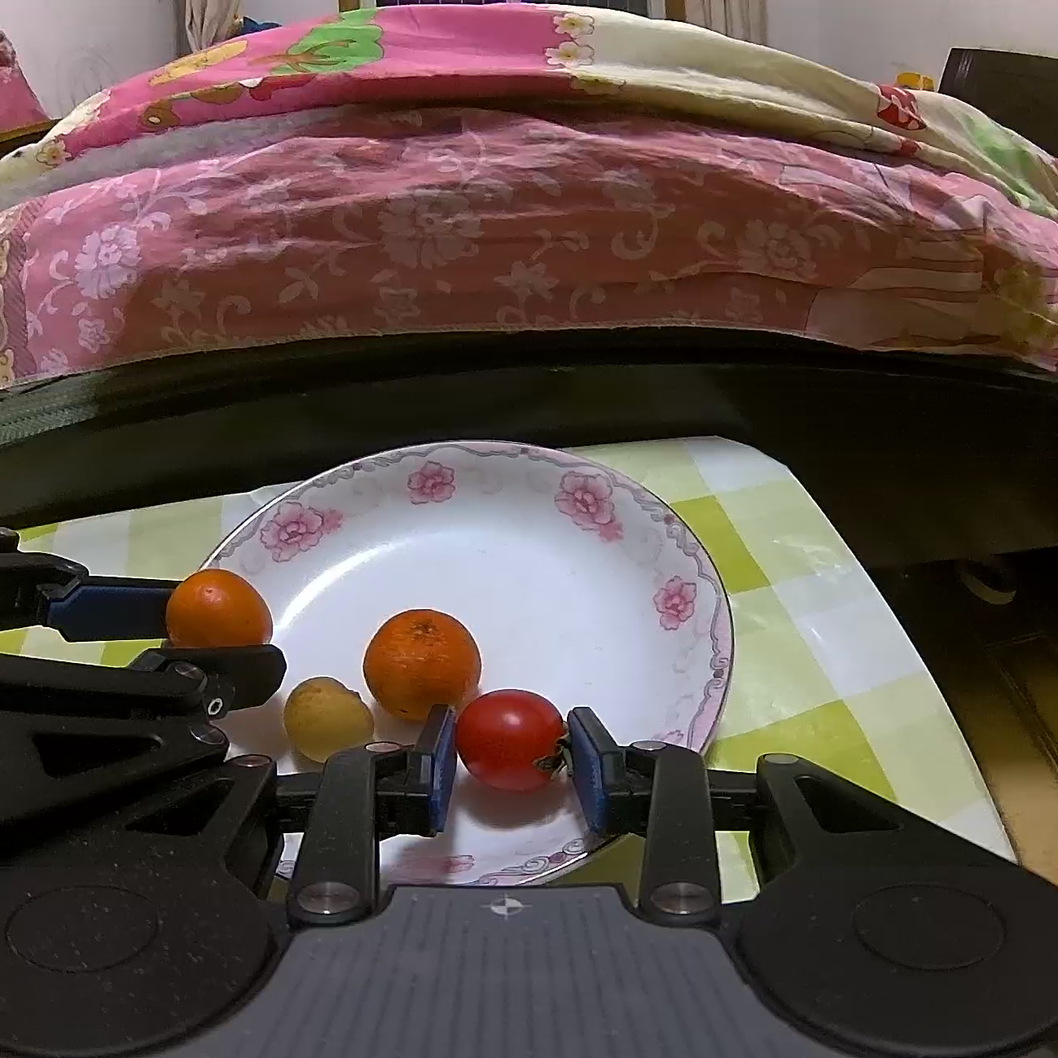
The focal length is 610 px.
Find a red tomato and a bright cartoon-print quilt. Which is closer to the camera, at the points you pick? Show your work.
Red tomato: at (507, 737), depth ≈ 13.9 cm
Bright cartoon-print quilt: at (423, 58), depth ≈ 24.9 cm
Depths: 13.9 < 24.9
Closer: red tomato
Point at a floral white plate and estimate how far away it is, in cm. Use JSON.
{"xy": [572, 561], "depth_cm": 22.4}
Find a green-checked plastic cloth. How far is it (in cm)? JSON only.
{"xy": [790, 618], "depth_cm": 20.7}
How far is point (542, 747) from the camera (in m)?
0.14
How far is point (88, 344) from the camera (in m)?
0.24
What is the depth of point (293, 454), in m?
0.28
